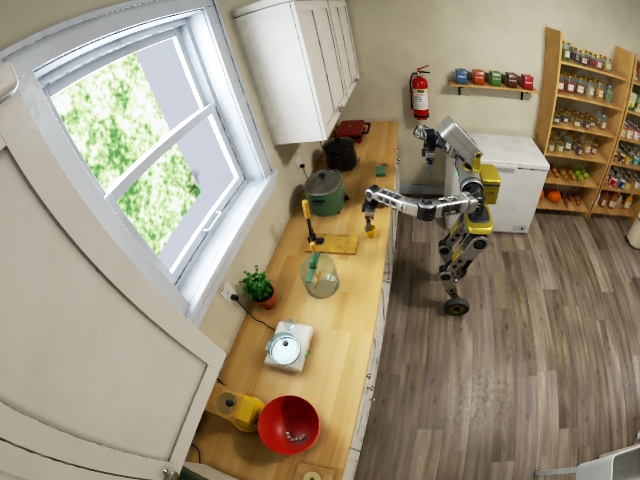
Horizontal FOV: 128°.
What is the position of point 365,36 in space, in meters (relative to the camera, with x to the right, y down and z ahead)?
(0.402, -1.796, 2.056)

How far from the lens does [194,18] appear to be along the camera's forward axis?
894 mm

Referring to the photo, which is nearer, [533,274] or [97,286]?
[97,286]

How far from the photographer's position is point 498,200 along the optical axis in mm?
2226

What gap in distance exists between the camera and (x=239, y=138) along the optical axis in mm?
1345

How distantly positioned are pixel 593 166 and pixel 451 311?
7.818 feet

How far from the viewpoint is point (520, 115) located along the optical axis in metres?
2.116

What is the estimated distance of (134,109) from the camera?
13.763 ft

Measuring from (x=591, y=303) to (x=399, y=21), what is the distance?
3006mm

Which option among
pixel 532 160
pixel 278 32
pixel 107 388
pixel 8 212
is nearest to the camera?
pixel 8 212

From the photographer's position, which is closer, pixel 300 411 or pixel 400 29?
pixel 300 411

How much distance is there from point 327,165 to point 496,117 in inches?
69.83

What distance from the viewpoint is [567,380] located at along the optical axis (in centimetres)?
138.1

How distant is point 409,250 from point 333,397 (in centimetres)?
186.7

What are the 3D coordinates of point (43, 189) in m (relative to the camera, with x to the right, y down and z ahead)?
(-0.393, -0.072, 0.266)

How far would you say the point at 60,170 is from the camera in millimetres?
290

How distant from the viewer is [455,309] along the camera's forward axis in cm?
198.0

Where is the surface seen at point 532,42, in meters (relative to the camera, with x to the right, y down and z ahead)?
(1.858, -1.727, 1.573)

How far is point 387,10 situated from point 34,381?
112.53 inches

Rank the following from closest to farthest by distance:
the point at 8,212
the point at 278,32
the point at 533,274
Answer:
the point at 8,212 < the point at 278,32 < the point at 533,274

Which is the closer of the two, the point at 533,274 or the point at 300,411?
the point at 300,411

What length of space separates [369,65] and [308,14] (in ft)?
4.276

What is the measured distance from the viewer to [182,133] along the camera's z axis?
1.028 metres
